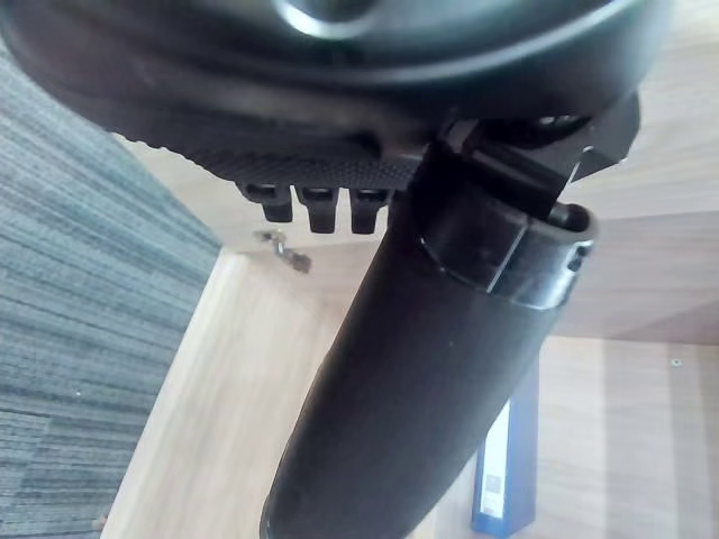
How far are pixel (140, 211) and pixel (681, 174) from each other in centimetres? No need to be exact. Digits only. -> 65
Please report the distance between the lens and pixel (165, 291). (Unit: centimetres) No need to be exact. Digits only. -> 54
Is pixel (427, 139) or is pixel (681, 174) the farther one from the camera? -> pixel (681, 174)
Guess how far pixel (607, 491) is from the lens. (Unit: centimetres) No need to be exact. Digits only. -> 50
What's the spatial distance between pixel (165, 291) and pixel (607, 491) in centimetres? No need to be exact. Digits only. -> 75
